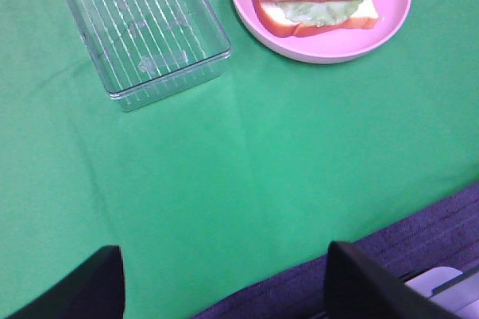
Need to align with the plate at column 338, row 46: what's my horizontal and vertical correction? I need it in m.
Right 0.138 metres and up 0.043 metres.

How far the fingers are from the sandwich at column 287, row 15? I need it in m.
About 0.385 metres.

